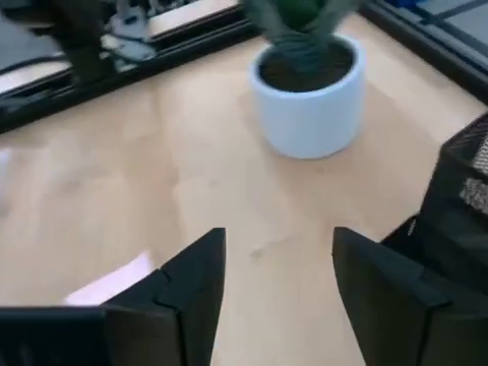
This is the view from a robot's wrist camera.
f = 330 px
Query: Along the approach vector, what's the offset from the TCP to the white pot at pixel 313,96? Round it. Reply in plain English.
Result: Counting only the direction the gripper points, the white pot at pixel 313,96 is ahead of the jaw tips by 16 cm.
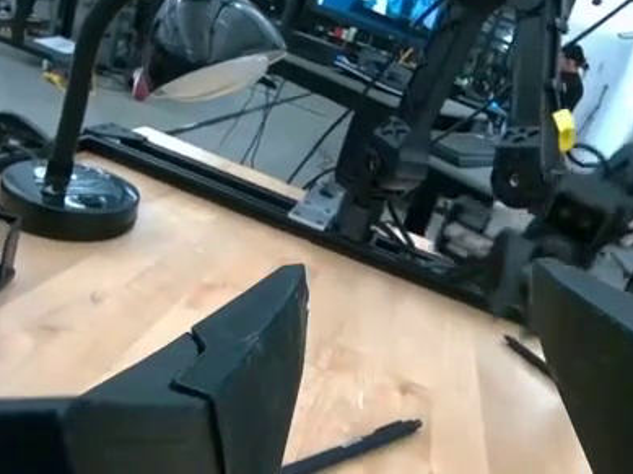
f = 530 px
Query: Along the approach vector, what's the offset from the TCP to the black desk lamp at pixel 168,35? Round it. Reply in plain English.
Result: Counting only the direction the gripper points, the black desk lamp at pixel 168,35 is ahead of the jaw tips by 35 cm.
